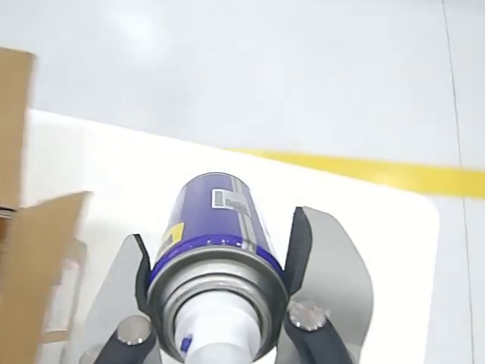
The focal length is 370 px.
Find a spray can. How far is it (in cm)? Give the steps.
Pixel: (216, 288)
Opposite edges: (149, 307), (274, 256)
Span in the image = √((274 - 149)² + (307 - 256)²) = 135 px
Physical span ≈ 3.6 cm
Depth = focal length · physical span / span in the image = 370 · 3.6 / 135 = 9.9 cm
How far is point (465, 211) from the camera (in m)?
1.07
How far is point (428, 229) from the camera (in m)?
0.46
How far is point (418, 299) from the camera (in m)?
0.44
